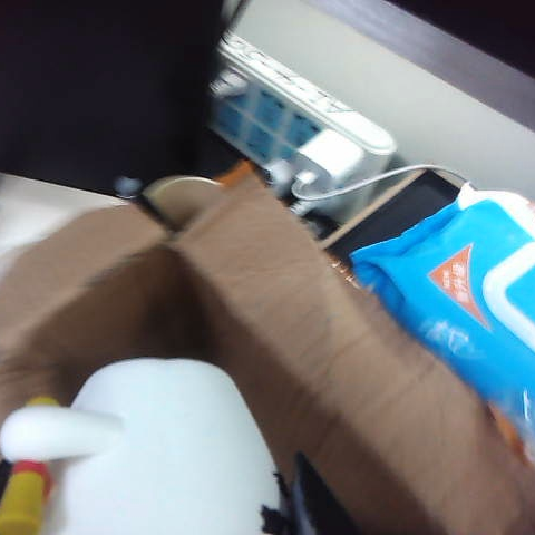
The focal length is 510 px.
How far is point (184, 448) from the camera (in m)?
0.083
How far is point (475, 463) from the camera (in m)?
0.196
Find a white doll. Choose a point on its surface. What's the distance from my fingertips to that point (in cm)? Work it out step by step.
Where the fingertips would meet: at (160, 463), depth: about 9.6 cm
White doll: at (169, 457), depth: about 8.1 cm
Forward = object depth - fingertip depth = 8.1 - 9.6 = -1.5 cm
Right of the fingertips: about 0.3 cm
Down from the fingertips: about -0.7 cm
Distance = sqrt(forward^2 + right^2 + down^2) = sqrt((-1.5)^2 + 0.3^2 + (-0.7)^2) = 1.7 cm
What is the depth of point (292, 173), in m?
0.444
